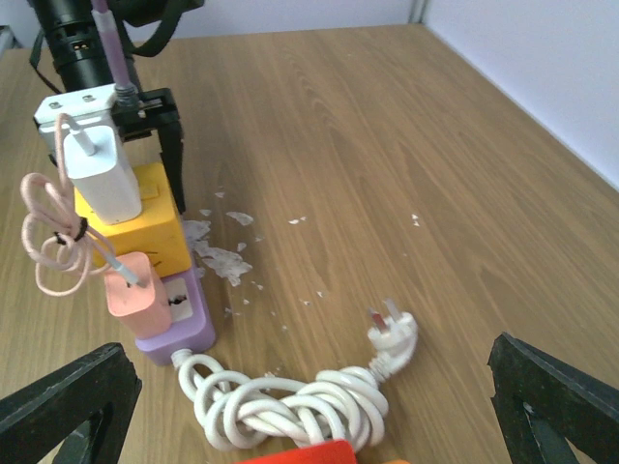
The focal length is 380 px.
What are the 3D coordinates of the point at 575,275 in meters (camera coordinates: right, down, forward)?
(0.251, 0.040, 0.354)

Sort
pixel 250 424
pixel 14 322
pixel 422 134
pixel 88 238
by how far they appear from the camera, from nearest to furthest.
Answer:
pixel 88 238 < pixel 250 424 < pixel 14 322 < pixel 422 134

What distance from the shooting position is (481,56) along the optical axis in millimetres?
631

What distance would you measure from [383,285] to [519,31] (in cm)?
47.2

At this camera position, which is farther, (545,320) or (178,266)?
(545,320)

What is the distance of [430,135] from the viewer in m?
0.485

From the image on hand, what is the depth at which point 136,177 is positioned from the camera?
0.868ft

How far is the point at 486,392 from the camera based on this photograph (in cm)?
27.8

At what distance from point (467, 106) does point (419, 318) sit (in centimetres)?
36.2

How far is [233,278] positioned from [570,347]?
0.285m

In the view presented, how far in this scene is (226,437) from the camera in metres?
0.225

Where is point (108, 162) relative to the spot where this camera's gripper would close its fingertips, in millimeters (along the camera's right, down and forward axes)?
(-114, -73, 116)

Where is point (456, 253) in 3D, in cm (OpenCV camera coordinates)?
(13.9, 1.9, 36.1)

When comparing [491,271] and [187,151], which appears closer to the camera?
[491,271]

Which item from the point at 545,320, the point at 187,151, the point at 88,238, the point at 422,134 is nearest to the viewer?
the point at 88,238

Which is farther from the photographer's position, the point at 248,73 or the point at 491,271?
the point at 248,73

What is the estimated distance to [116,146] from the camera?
0.222 metres

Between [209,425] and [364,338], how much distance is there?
0.133m

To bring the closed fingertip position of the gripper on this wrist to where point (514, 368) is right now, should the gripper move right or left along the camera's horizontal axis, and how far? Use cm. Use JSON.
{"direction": "right", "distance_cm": 4.5}

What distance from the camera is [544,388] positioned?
73 mm

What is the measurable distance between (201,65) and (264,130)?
186 millimetres

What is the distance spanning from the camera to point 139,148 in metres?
0.430

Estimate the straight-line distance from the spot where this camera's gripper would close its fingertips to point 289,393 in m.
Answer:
0.190

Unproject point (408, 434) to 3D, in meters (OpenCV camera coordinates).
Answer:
(0.067, 0.137, 0.256)

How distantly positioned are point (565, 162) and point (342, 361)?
1.282ft

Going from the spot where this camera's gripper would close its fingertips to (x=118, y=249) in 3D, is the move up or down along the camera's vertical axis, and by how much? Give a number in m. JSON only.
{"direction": "up", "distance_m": 0.022}

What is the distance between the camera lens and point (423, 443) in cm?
25.3
